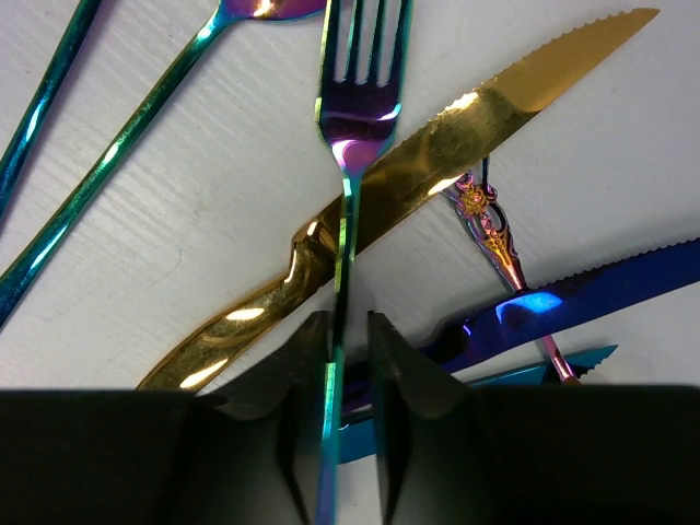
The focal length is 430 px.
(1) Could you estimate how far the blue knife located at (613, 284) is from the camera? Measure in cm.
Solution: 14.2
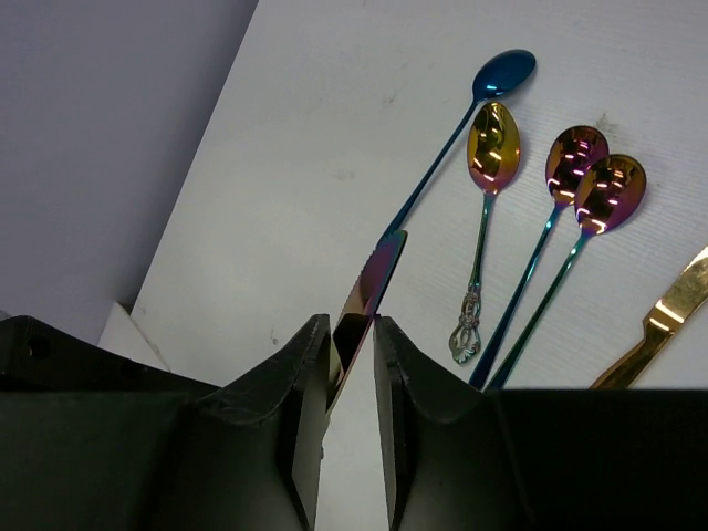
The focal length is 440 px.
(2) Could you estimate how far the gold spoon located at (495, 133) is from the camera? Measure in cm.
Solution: 32.6
